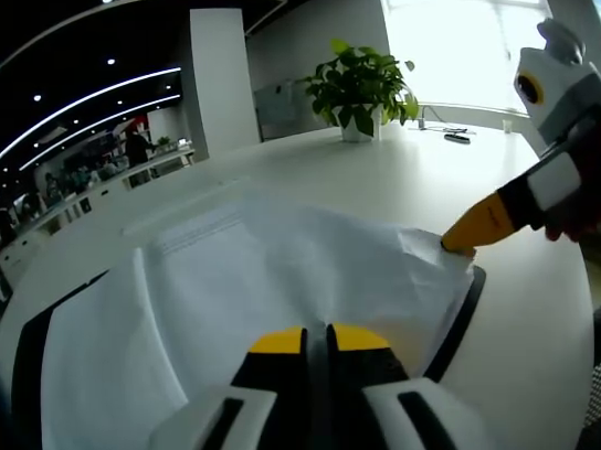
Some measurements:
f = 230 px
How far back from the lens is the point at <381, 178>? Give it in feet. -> 1.2 feet
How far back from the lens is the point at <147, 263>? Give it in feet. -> 0.7 feet
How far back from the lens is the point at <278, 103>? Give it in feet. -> 9.8 feet
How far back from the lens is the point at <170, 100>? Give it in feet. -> 17.2 feet
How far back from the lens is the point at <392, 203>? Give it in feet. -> 0.9 feet
